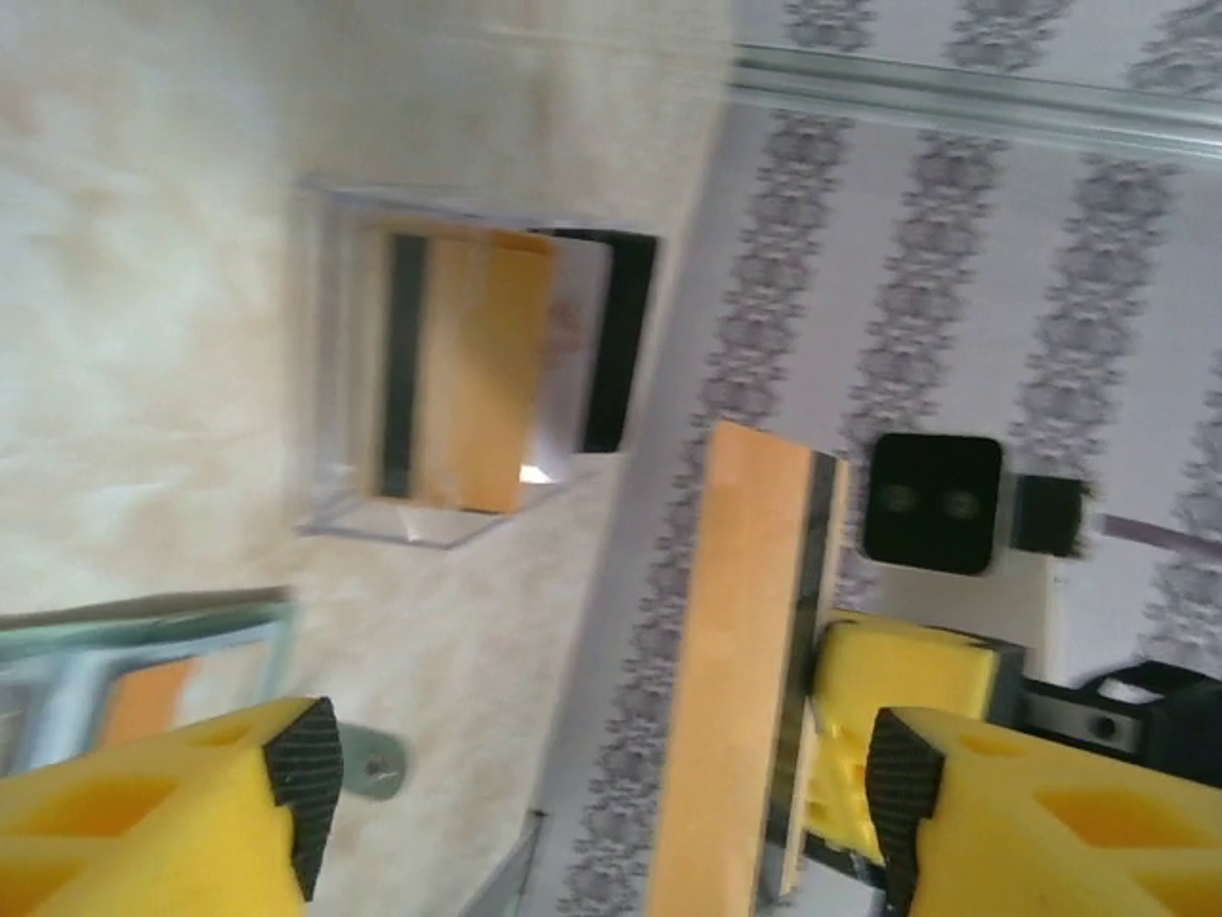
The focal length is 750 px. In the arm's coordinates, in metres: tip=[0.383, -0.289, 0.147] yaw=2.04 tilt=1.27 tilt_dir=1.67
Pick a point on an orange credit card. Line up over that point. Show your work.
Orange credit card: pixel (736, 650)
Where the gripper would land: left of the image
Offset right in the image ~ 0.025 m
Offset up in the image ~ -0.013 m
Image right, in the arm's axes = (cos(yaw), sin(yaw)) = (cos(2.04), sin(2.04)) = (-0.452, 0.892)
Image up, in the arm's axes = (-sin(yaw), cos(yaw)) = (-0.892, -0.452)
Move = offset right * image right + offset up * image up = 0.025 * (-0.452, 0.892) + (-0.013) * (-0.892, -0.452) = (0.000, 0.028) m
Target = tip + move = (0.383, -0.289) + (0.000, 0.028) = (0.383, -0.261) m
Length of the move = sqrt(0.000**2 + 0.028**2) = 0.028 m
Lined up to begin with (within 0.02 m)? 0.028 >= 0.02, so no
